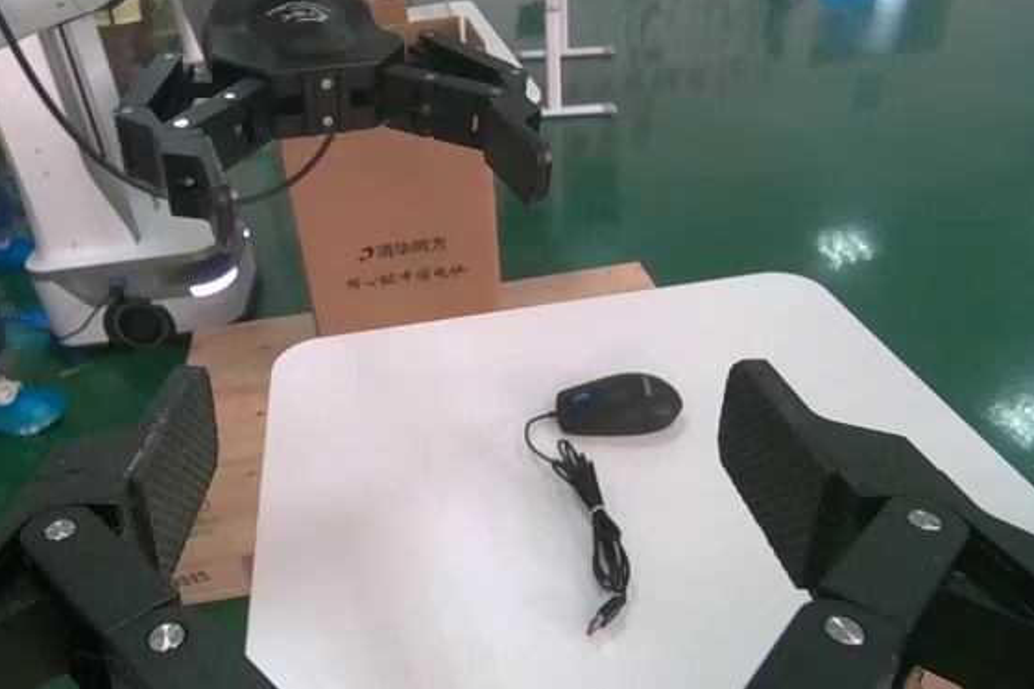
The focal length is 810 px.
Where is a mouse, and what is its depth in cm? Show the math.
Position in the image: (623, 403)
Endpoints: (556, 404), (682, 404)
Span in pixels = 682 − 556 = 126 px
Actual span ≈ 10.4 cm
Depth = focal length × actual span ÷ span in pixels = 810 × 10.4 ÷ 126 = 66.9 cm
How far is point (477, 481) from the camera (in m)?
0.63
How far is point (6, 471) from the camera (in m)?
1.97
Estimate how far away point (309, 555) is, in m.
0.58
